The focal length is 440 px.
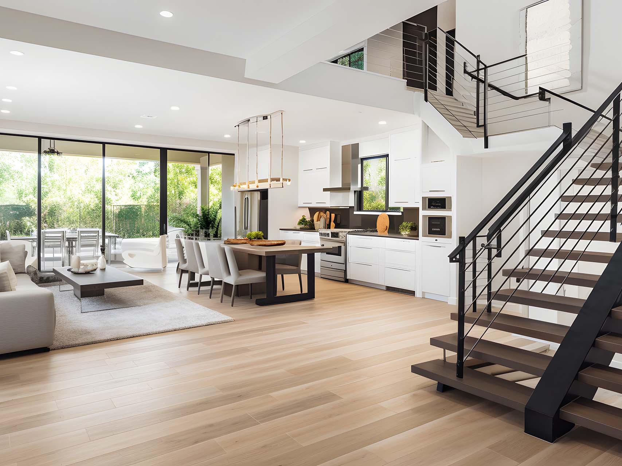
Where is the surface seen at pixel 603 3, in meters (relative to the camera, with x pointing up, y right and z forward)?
(2.90, 3.69, 5.47)

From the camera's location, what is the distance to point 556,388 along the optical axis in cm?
247

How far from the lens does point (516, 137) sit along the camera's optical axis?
520cm

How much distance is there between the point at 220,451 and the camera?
2299 millimetres

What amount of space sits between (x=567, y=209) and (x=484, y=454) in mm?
2807

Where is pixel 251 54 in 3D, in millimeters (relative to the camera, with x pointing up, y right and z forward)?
(1976, -658, 4823)

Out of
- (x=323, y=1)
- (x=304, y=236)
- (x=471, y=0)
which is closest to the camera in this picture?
(x=323, y=1)

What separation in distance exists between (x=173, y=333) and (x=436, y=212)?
12.9 feet

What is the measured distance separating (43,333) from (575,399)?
163 inches

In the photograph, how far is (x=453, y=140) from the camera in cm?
590

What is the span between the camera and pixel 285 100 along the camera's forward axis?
568 cm

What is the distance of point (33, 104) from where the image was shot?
603 cm

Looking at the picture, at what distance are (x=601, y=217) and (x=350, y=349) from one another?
2362 mm

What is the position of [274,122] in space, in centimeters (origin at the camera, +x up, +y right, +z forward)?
(180, -60, 713)

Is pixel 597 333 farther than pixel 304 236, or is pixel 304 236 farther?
pixel 304 236

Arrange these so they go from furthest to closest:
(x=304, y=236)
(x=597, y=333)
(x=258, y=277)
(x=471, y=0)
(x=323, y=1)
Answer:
(x=304, y=236)
(x=471, y=0)
(x=258, y=277)
(x=323, y=1)
(x=597, y=333)

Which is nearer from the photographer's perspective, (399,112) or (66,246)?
(399,112)

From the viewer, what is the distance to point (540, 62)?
6.31 m

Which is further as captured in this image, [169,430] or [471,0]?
[471,0]

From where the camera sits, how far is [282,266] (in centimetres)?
647

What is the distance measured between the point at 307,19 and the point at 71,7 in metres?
2.03

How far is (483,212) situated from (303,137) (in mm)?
3632

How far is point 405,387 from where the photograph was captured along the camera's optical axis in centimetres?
316
